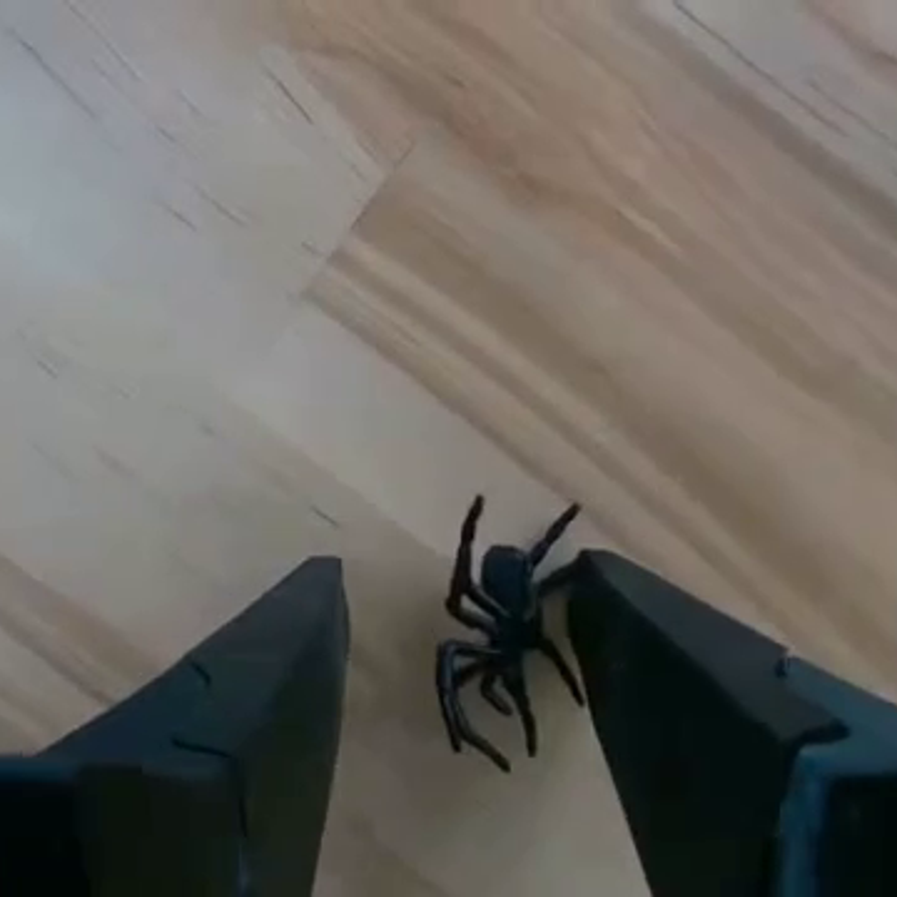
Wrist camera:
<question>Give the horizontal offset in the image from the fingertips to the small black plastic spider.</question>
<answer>right 0.3cm</answer>
